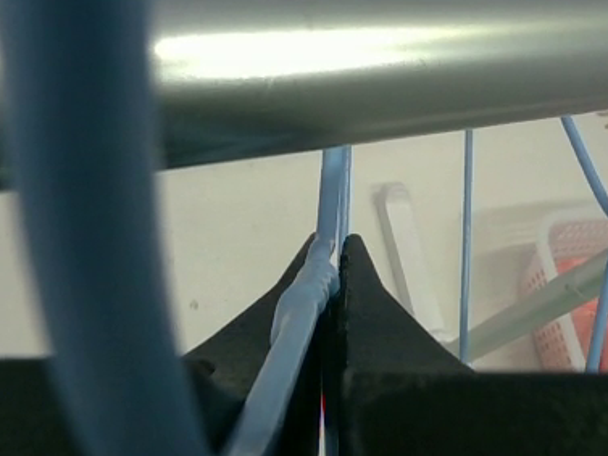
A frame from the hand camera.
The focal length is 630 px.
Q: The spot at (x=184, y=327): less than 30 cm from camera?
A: no
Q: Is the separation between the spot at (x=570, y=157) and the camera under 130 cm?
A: yes
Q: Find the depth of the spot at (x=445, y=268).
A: 65.5 cm
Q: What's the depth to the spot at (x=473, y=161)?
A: 71.7 cm
